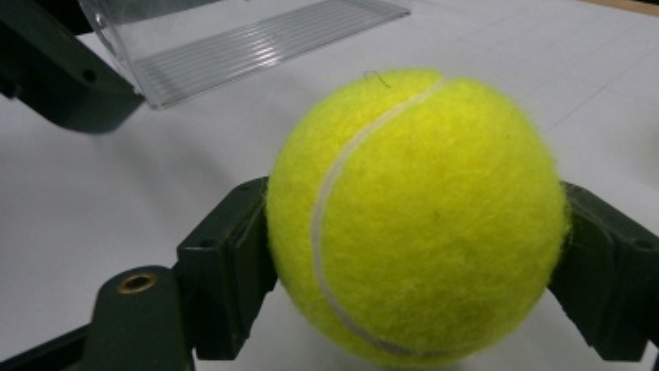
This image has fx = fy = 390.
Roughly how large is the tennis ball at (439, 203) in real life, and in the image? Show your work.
Actual size ≈ 4.8 cm
Edges: (284, 282), (547, 150)
Size in pixels = √((547 − 284)² + (282 − 150)²) = 294 px
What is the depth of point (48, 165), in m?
0.214
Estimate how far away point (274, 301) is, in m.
0.141
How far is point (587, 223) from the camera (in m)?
0.072
